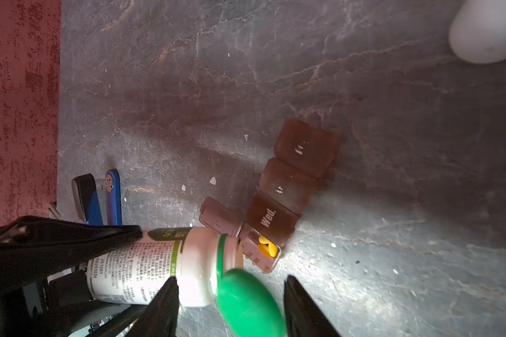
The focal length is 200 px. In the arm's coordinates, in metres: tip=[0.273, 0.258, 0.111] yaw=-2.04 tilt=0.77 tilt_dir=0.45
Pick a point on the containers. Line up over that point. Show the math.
Containers: pixel (289, 186)
Going straight down, the gripper lands at: (286, 242)
Gap right in the image: about 0.003 m
Gap up in the image: about 0.041 m
Image right, in the arm's axes = (cos(yaw), sin(yaw)) = (cos(-2.04), sin(-2.04)) = (-0.452, -0.892)
Image up, in the arm's axes = (-sin(yaw), cos(yaw)) = (0.892, -0.452)
Move = gap right * image right + gap up * image up = 0.003 * (-0.452, -0.892) + 0.041 * (0.892, -0.452) = (0.035, -0.021) m
New position = tip + move = (0.273, 0.258) + (0.035, -0.021) = (0.308, 0.237) m
Distance to move = sqrt(0.035^2 + (-0.021)^2) = 0.041 m
Lined up already (within 0.02 m)? 0.041 >= 0.02, so no
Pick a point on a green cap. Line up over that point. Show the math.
Green cap: pixel (250, 310)
Going straight down, the gripper lands at: (286, 242)
Gap right in the image: about 0.003 m
Gap up in the image: about -0.017 m
Image right, in the arm's axes = (cos(yaw), sin(yaw)) = (cos(-2.04), sin(-2.04)) = (-0.452, -0.892)
Image up, in the arm's axes = (-sin(yaw), cos(yaw)) = (0.892, -0.452)
Move = gap right * image right + gap up * image up = 0.003 * (-0.452, -0.892) + (-0.017) * (0.892, -0.452) = (-0.017, 0.005) m
New position = tip + move = (0.273, 0.258) + (-0.017, 0.005) = (0.256, 0.263) m
Distance to move = sqrt((-0.017)^2 + 0.005^2) = 0.018 m
Lined up already (within 0.02 m)? 0.018 < 0.02, so yes
